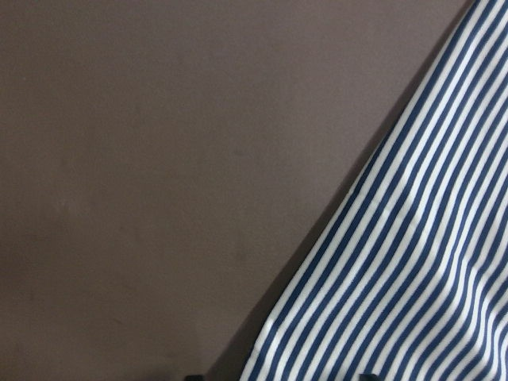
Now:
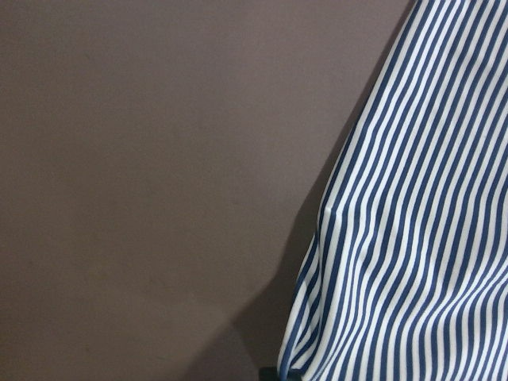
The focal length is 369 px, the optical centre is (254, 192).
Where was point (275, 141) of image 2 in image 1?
[300, 90]
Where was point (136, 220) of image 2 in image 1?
[117, 152]
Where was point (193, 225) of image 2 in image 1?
[184, 171]
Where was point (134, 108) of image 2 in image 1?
[138, 18]
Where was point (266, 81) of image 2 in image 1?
[301, 16]
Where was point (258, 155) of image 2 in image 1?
[276, 103]
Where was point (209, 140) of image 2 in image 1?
[221, 74]
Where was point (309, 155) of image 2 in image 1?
[336, 113]
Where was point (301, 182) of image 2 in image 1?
[321, 143]
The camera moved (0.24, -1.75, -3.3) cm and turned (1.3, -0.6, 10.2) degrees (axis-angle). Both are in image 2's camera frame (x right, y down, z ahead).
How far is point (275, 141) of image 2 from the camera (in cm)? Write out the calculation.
Match in image 1: (300, 90)
Lens distortion: small
With the camera's turn undone = (300, 90) rotated by (-1.3, 0.6, -10.2) degrees = (286, 92)
Disparity in y = 92 − 141 = -49 px
Pixels from centre = 92 − 192 = -100 px
Depth = (focal length × move down − pixels from centre × move ahead) / disparity = (369 × (-1.75) − (-100) × (-3.3)) / (-49) = (-645.75 − 330) / (-49) = -975.75 / (-49) = 19.9 cm
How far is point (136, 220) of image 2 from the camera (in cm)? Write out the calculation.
Match in image 1: (117, 152)
Lens distortion: small
With the camera's turn undone = (117, 152) rotated by (-1.3, 0.6, -10.2) degrees = (117, 185)
Disparity in y = 185 − 220 = -35 px
Pixels from centre = 185 − 192 = -7 px
Depth = (focal length × move down − pixels from centre × move ahead) / disparity = (369 × (-1.75) − (-7) × (-3.3)) / (-35) = (-645.75 − 23.1) / (-35) = -668.85 / (-35) = 19.1 cm
